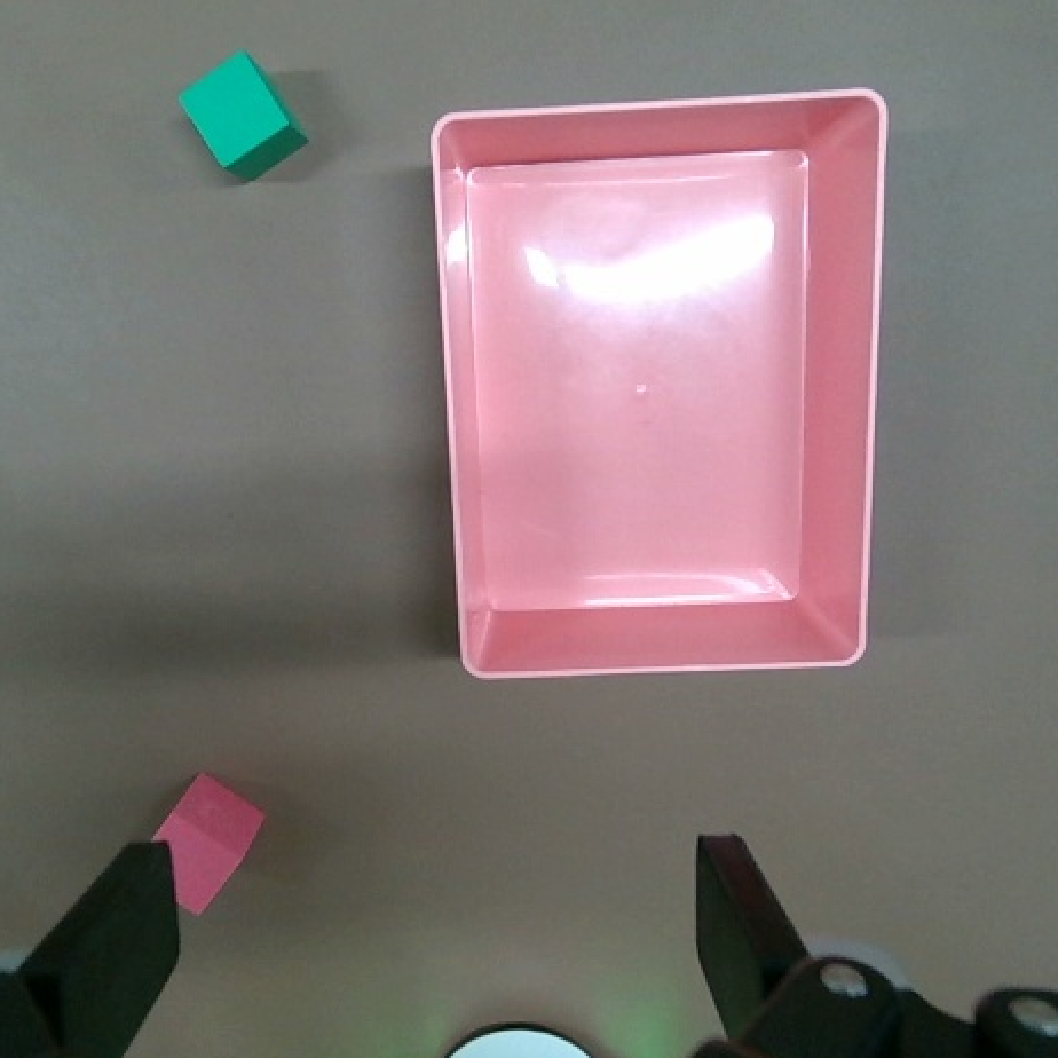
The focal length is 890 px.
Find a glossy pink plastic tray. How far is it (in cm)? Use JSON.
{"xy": [660, 271], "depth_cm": 57.6}
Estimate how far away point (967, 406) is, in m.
0.587
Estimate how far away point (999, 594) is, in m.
0.615
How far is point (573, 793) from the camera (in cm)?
66.3
